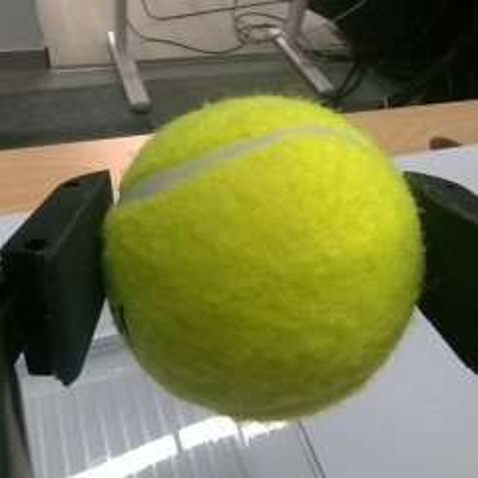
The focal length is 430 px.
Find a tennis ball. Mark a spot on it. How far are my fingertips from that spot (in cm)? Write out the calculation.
Where the fingertips would meet: pixel (245, 220), depth ≈ 10.8 cm
Tennis ball: pixel (263, 245), depth ≈ 7.4 cm
Ahead = object depth − fingertip depth = 7.4 − 10.8 = -3.4 cm
Right of the fingertips ≈ 0.2 cm
Down from the fingertips ≈ 0.6 cm
Distance = √(ahead² + right² + down²) = √((-3.4)² + 0.2² + 0.6²) = 3.5 cm
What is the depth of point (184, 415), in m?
0.241
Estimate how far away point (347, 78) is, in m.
1.912
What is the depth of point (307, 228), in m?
0.074
